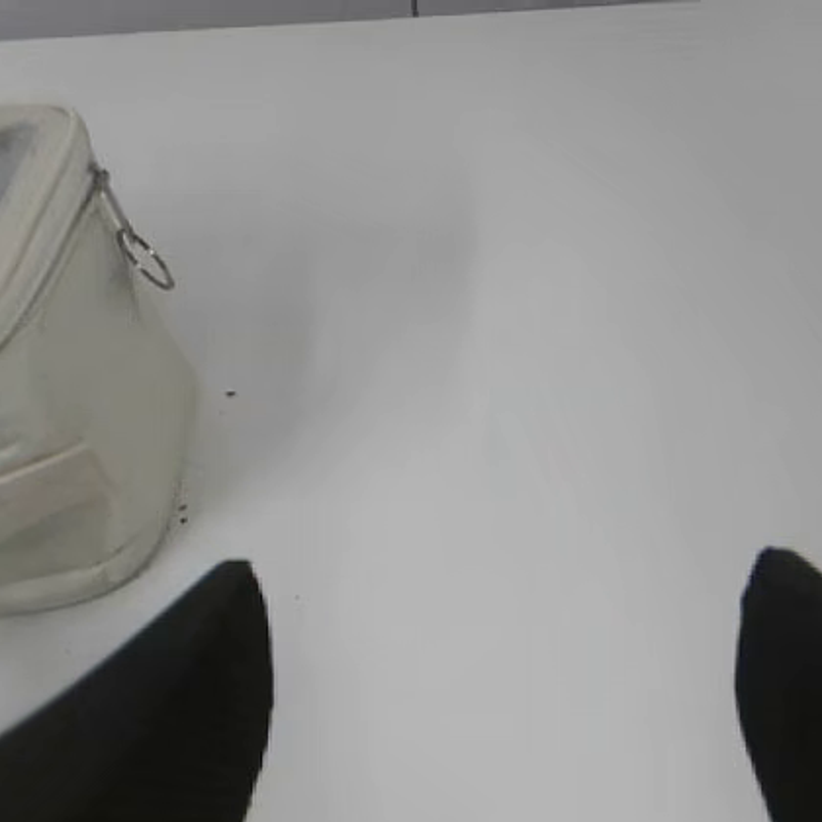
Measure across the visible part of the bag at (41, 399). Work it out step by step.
True size ~ 19.2 cm
Opposite edges: (41, 106), (41, 611)
Apparent size = 611 - 106 = 505 px
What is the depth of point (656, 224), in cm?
49.3
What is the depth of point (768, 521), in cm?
38.7
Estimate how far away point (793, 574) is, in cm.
11.1
